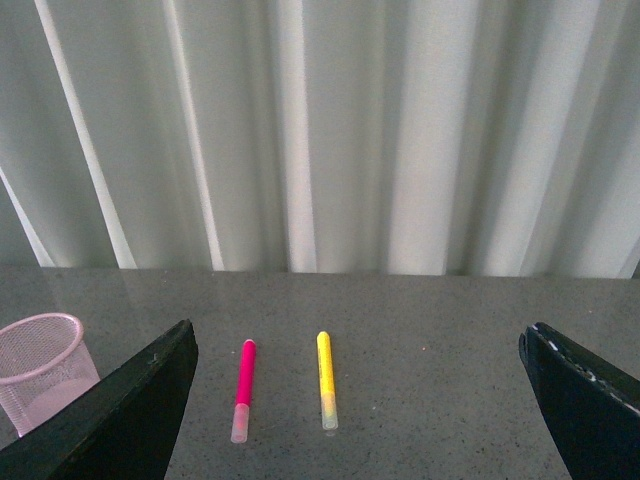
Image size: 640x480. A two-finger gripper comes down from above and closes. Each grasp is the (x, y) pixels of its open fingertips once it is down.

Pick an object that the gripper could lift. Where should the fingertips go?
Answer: [[310, 370], [341, 368]]

